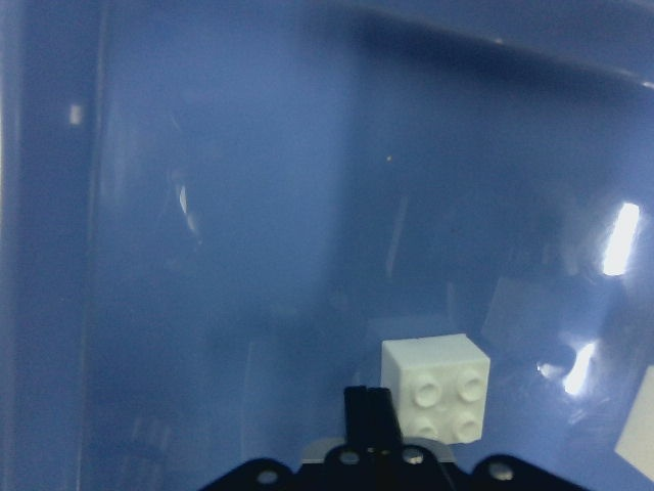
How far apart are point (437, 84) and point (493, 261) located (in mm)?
66

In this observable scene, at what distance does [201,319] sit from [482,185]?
106 millimetres

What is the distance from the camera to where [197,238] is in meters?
0.149

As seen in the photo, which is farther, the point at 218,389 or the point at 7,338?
the point at 218,389

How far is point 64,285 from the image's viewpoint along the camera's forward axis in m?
0.137

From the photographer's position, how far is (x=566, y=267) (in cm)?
18.1

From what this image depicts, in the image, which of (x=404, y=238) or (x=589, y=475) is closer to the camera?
(x=404, y=238)

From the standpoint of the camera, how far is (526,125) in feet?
0.534

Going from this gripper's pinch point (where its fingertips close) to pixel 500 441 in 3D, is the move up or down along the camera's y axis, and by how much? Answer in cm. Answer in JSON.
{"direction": "down", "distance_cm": 2.3}

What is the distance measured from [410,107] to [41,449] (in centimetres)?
15.5

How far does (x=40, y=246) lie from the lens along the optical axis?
124mm

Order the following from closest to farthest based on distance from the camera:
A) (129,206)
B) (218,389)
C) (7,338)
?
(7,338) < (129,206) < (218,389)

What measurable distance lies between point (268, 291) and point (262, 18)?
3.28 inches

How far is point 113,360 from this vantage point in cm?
15.3

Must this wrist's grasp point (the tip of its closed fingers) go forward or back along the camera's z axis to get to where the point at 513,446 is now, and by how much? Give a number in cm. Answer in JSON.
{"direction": "forward", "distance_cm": 3.8}

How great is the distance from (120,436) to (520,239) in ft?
0.514

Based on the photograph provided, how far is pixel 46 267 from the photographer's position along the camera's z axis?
0.128 meters

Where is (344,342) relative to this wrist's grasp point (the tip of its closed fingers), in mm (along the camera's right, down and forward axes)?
(-7, -24, 9)

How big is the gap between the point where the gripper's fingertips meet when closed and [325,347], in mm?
27

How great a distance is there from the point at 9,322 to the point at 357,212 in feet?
0.337

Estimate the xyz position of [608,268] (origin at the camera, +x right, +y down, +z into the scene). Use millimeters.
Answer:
(109, 8, 186)

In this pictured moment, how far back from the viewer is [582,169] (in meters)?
0.172

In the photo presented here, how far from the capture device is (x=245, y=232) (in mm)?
152

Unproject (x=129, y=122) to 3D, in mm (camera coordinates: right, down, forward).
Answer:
(-58, -36, 136)

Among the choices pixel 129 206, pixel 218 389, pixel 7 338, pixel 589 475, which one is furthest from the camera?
pixel 589 475

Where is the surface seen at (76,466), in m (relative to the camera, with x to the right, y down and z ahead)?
(-0.085, 0.074, 0.159)
